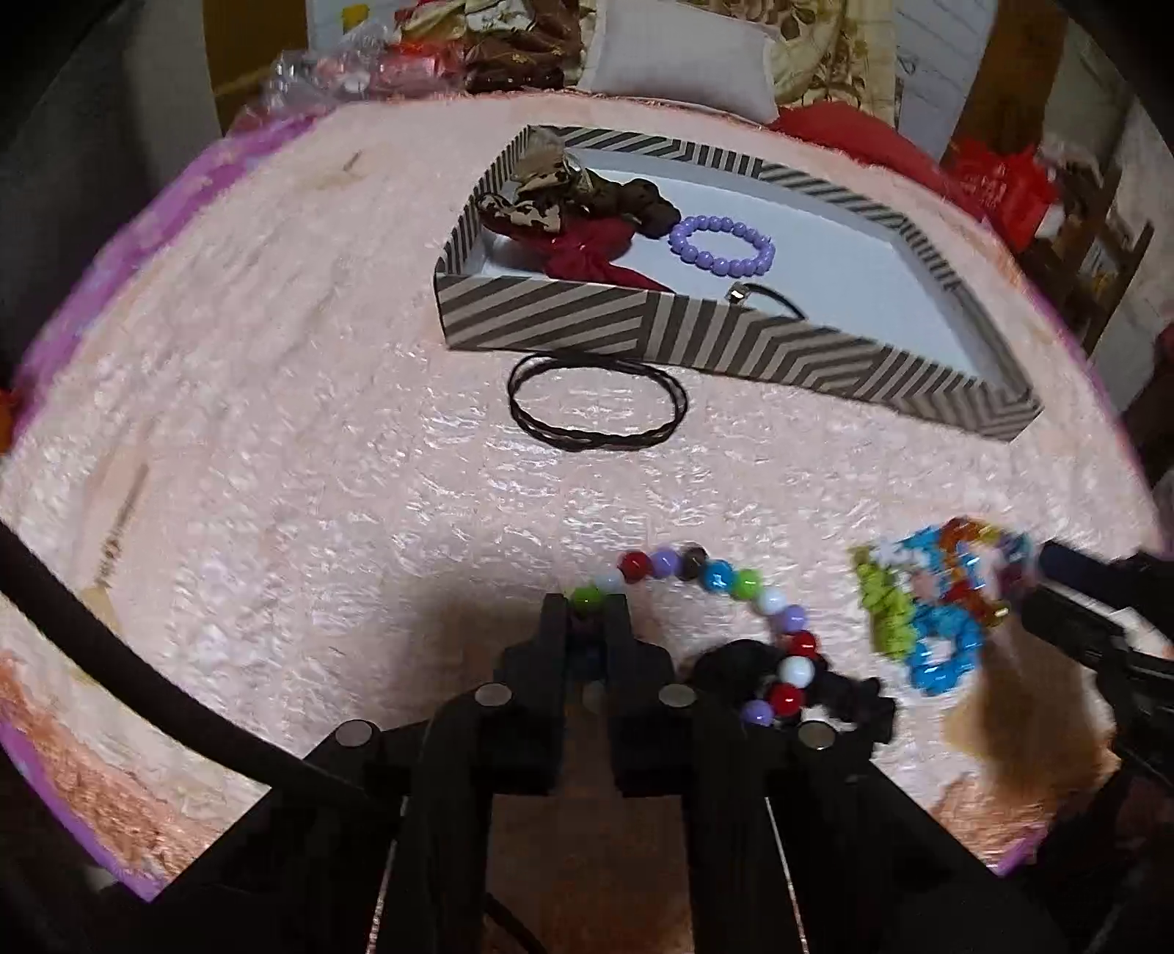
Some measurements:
real length of the black scrunchie at column 532, row 365 ... 2.7in
range the striped box at column 486, row 312 to the black scrunchie at column 532, row 365 ... 1.1in
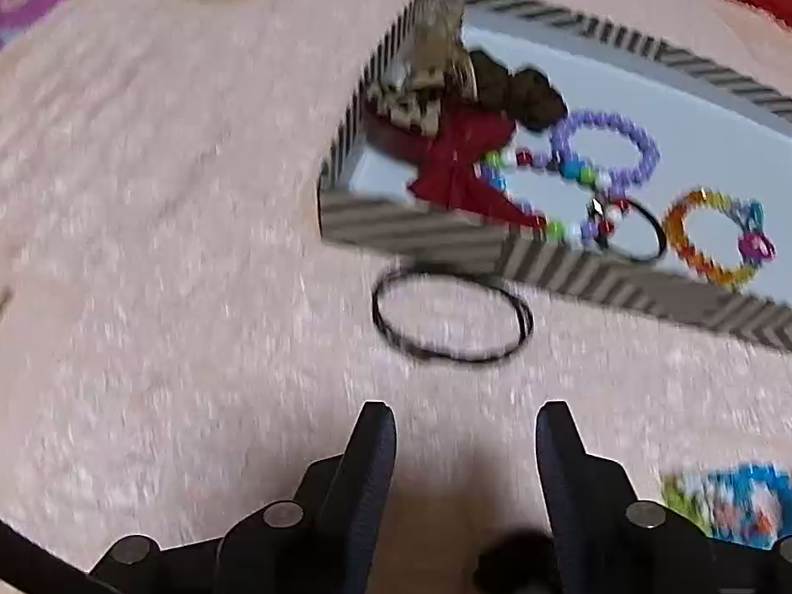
range the black scrunchie at column 394, row 275 to the bedspread at column 123, row 168 ... 6.3in
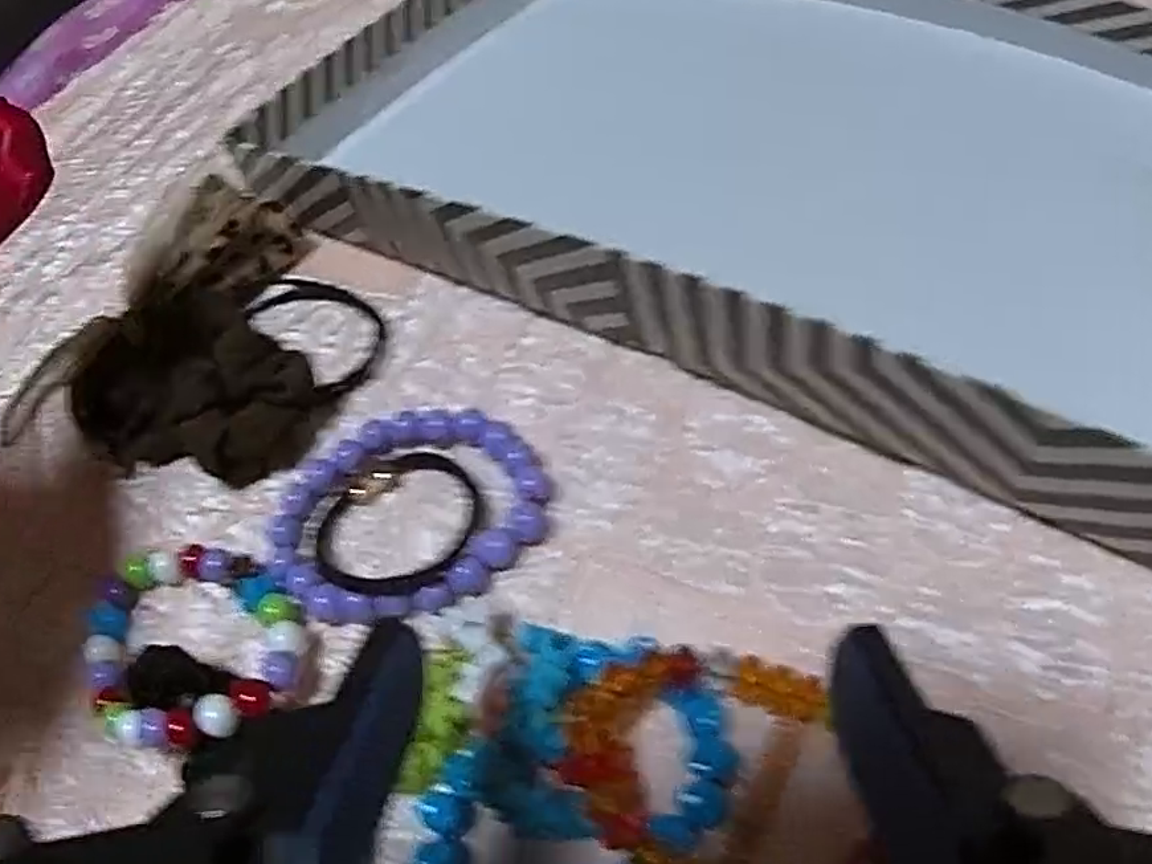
range the chevron-striped tray at column 1101, row 289 to the black elastic at column 424, row 456 ... 7.7in
